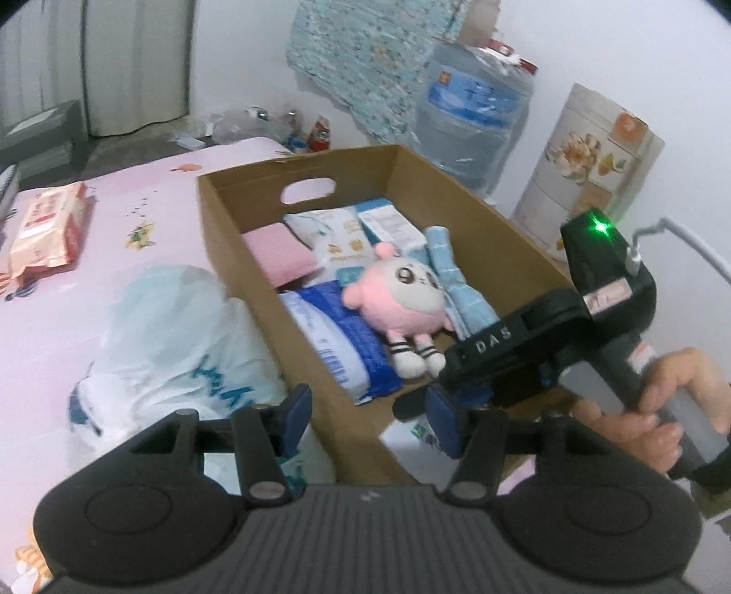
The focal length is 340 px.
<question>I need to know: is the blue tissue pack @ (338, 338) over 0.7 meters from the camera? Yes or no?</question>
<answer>no</answer>
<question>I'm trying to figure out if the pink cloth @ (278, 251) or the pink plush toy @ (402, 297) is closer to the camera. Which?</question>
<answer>the pink plush toy</answer>
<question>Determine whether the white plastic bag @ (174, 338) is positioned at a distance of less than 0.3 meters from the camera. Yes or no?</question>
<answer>yes</answer>
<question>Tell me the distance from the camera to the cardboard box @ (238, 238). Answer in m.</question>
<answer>0.26 meters</answer>
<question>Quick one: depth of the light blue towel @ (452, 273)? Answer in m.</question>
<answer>0.39 meters</answer>
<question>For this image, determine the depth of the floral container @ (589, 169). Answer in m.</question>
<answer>0.53 meters</answer>
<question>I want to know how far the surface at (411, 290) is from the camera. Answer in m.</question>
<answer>0.32 meters</answer>
